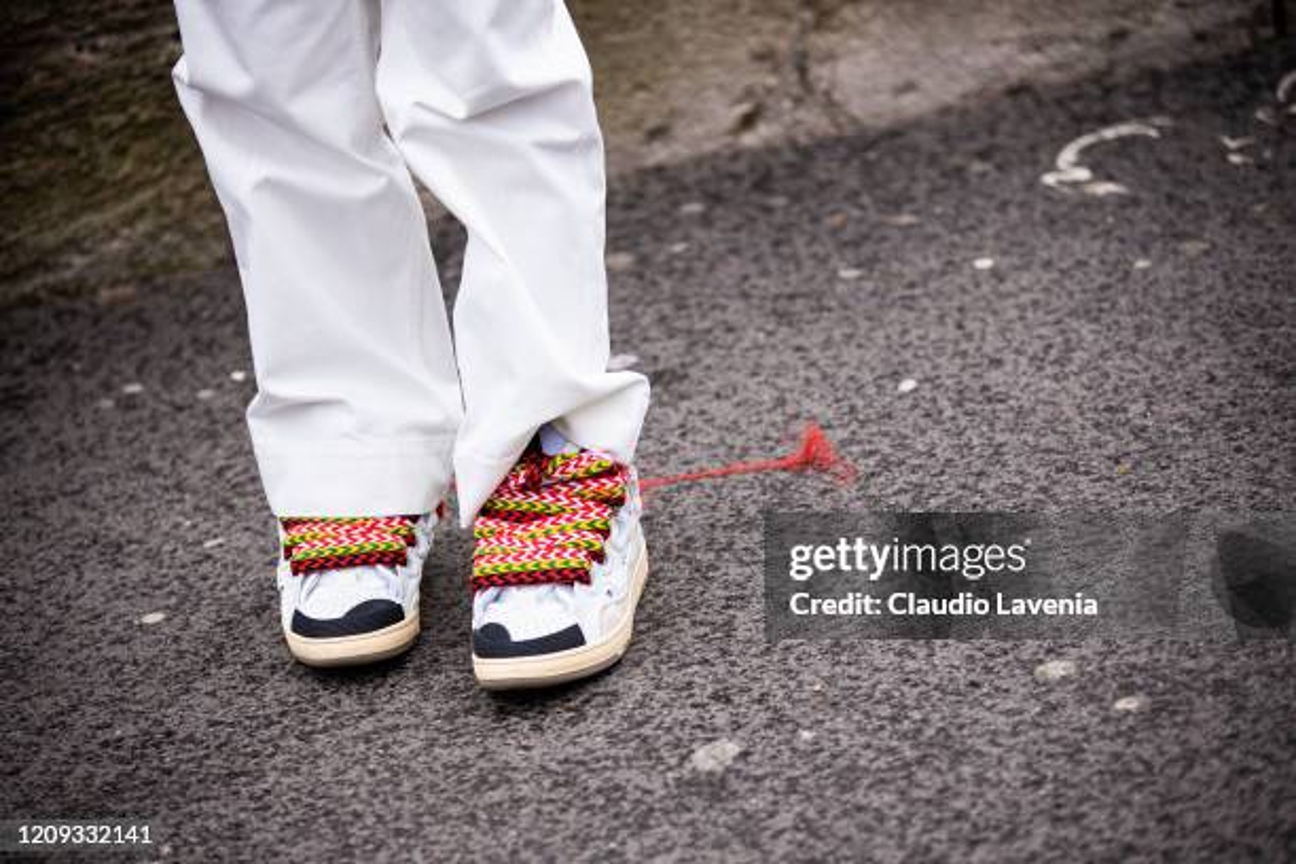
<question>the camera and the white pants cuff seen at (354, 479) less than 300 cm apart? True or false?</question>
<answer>true</answer>
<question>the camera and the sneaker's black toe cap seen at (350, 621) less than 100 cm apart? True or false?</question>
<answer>false</answer>
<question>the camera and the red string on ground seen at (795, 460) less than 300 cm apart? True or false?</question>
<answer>true</answer>
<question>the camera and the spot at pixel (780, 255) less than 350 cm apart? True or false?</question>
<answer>true</answer>
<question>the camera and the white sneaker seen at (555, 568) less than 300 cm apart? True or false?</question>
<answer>true</answer>
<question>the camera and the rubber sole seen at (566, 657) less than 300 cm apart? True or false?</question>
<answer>true</answer>
